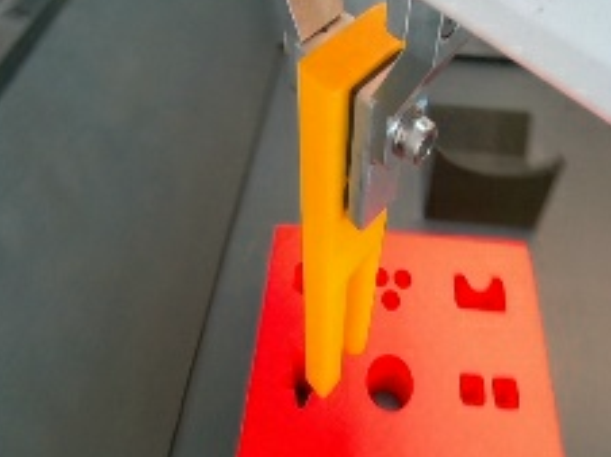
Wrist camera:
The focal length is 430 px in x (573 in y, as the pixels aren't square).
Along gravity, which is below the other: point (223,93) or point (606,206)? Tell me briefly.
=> Point (606,206) is lower.
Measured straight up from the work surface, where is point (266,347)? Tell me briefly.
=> It's 50 millimetres up.
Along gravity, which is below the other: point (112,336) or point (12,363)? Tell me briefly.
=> Point (112,336) is lower.
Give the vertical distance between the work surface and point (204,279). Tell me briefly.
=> Its height is 16 millimetres.
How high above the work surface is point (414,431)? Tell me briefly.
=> Its height is 50 millimetres.
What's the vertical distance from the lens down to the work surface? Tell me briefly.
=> The camera is at 354 millimetres.
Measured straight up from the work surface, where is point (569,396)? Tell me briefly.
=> Its height is 0 millimetres.
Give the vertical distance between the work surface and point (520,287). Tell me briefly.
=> It's 50 millimetres up.
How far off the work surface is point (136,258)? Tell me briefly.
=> It's 65 millimetres up.
